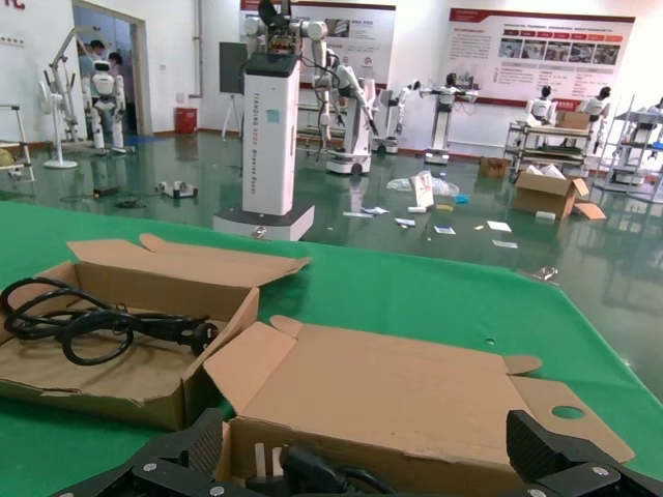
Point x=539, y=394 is 2 centimeters above the table.
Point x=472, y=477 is 4 centimeters above the table.
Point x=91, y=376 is 0 centimeters above the table.
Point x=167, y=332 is 2 centimeters above the table.
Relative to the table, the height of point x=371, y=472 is 4 centimeters.
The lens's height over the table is 27 centimeters.
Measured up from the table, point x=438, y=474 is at 4 centimeters.
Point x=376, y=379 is 3 centimeters above the table.
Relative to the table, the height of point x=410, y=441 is 5 centimeters.
